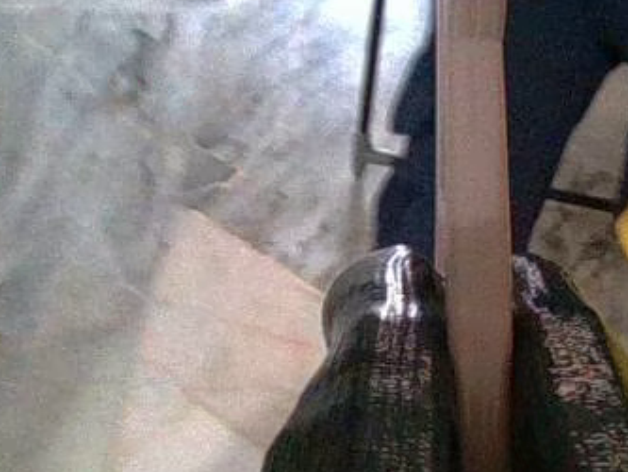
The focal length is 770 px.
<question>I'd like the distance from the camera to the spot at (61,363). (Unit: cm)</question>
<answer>roughly 90.0 centimeters</answer>
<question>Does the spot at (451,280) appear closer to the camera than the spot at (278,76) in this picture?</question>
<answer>yes</answer>
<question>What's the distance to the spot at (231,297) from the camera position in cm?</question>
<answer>roughly 94.9 centimeters</answer>
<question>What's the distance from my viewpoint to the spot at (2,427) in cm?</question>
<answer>roughly 85.5 centimeters</answer>
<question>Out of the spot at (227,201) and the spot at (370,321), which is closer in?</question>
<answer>the spot at (370,321)</answer>
